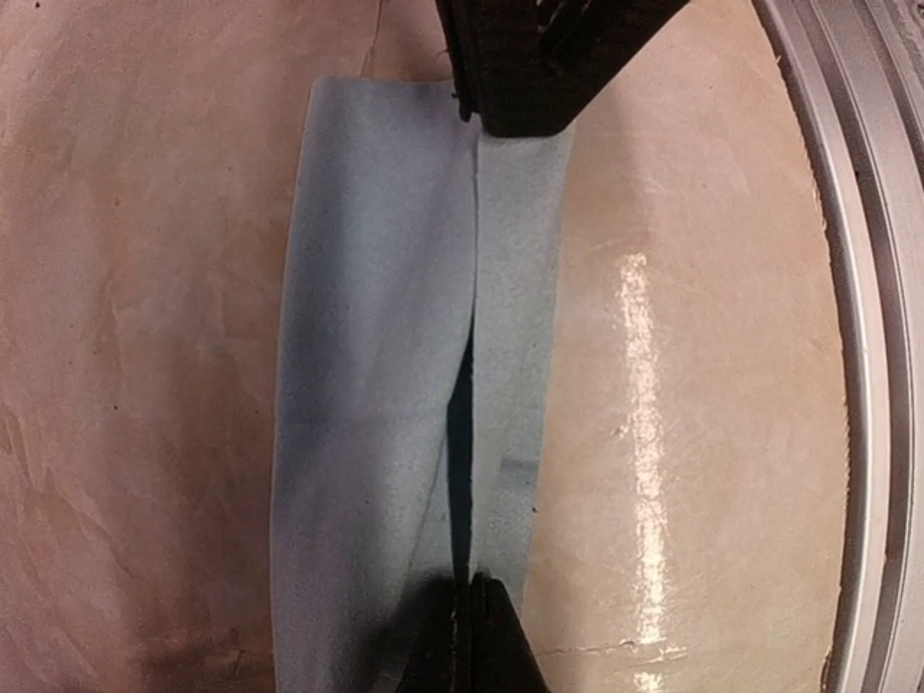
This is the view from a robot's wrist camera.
According to the wrist camera, the cloth @ (425, 231) sits relative to the claw's center line at 6cm up.
The approach depth from the fingertips to the cloth @ (425, 231) is about 4cm.
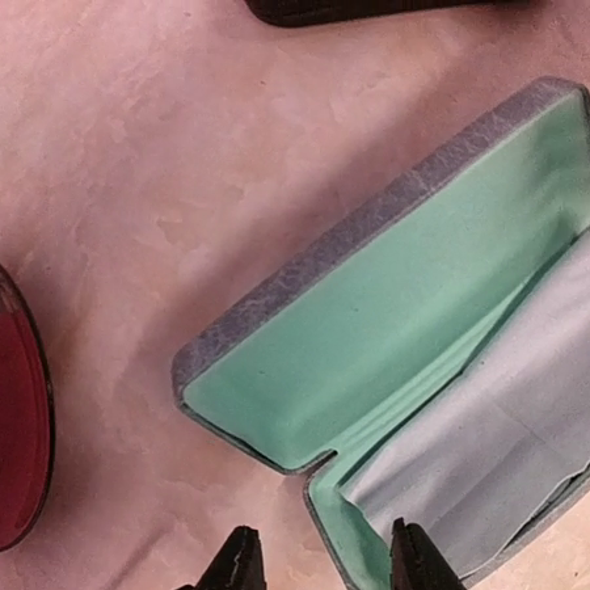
The approach depth from the fingertips to the case @ (458, 359) is about 7cm.
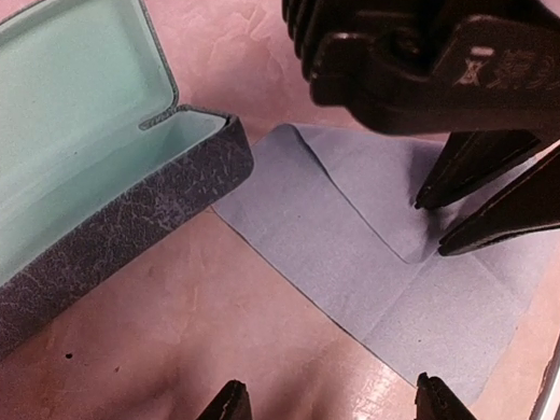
The approach depth from the fingertips to the case @ (99, 165) is about 6cm.
